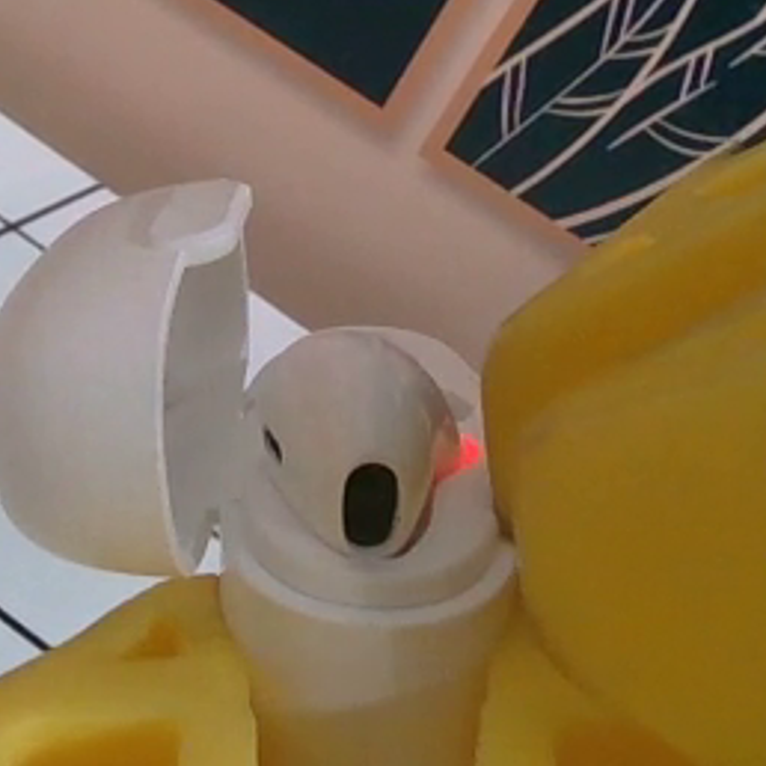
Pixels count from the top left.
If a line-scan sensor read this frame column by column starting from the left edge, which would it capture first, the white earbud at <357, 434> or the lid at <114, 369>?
the lid
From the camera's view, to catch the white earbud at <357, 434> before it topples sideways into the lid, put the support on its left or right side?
left
